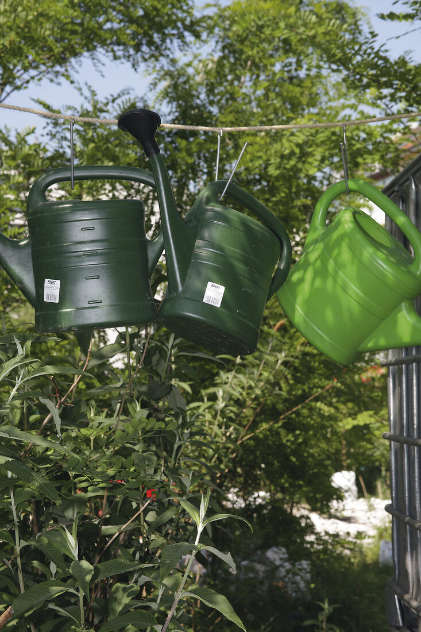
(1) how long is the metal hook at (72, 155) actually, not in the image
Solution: 0.15 metres
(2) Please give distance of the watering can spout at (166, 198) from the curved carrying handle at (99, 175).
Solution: 0.16 metres
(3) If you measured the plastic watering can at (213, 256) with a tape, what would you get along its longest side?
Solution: 0.53 metres
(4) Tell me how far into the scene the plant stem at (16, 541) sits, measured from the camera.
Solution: 1.67 metres
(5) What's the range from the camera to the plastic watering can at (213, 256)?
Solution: 1.75 metres
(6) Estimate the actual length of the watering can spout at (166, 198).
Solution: 0.38 metres
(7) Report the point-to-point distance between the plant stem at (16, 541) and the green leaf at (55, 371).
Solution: 0.34 metres
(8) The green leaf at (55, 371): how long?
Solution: 0.14 metres
